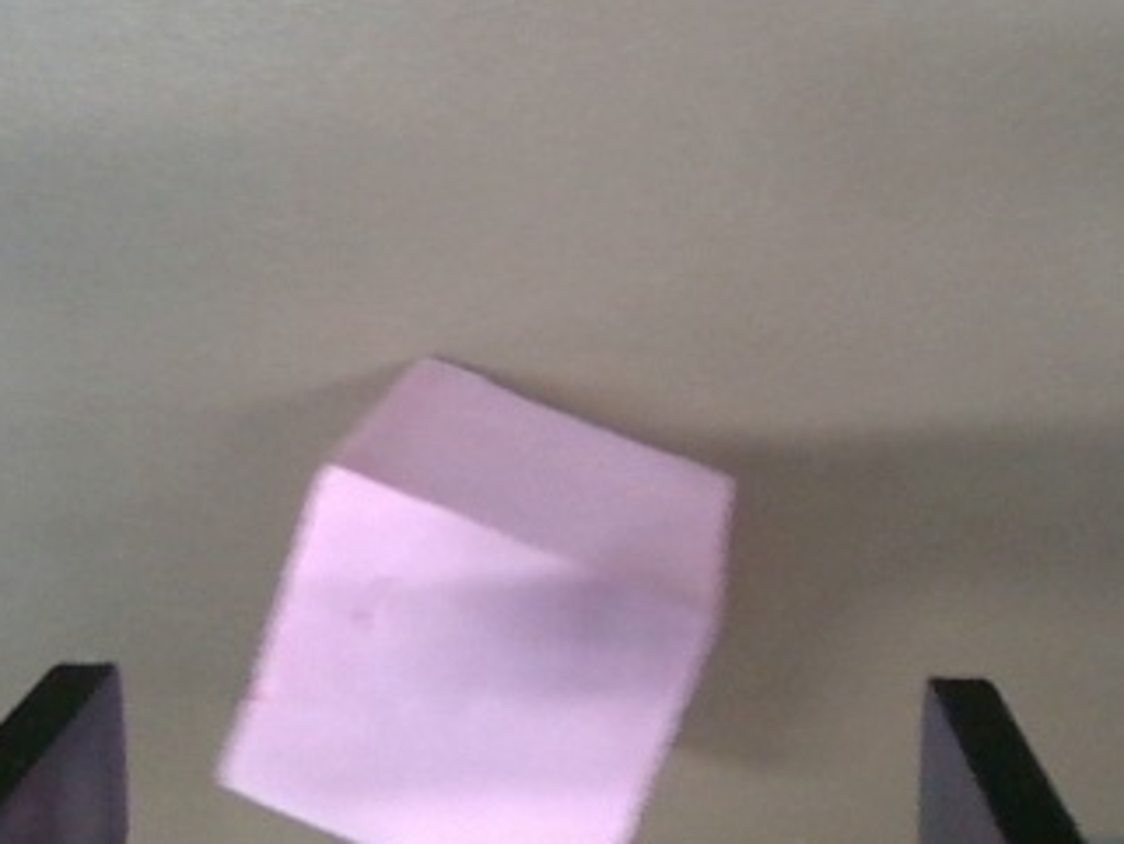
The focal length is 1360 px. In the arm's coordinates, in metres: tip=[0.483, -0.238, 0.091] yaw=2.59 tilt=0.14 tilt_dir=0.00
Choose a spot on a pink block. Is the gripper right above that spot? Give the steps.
Pink block: pixel (488, 681)
Where the gripper would land: (569, 611)
Gap right in the image ~ -0.013 m
Gap up in the image ~ -0.011 m
Image right, in the arm's axes = (cos(yaw), sin(yaw)) = (cos(2.59), sin(2.59)) = (-0.852, 0.524)
Image up, in the arm's axes = (-sin(yaw), cos(yaw)) = (-0.524, -0.852)
Move = gap right * image right + gap up * image up = -0.013 * (-0.852, 0.524) + (-0.011) * (-0.524, -0.852) = (0.017, 0.003) m
New position = tip + move = (0.483, -0.238) + (0.017, 0.003) = (0.500, -0.235) m
Distance to move = sqrt(0.017**2 + 0.003**2) = 0.017 m
Lined up (within 0.02 m)? 0.017 < 0.02, so yes
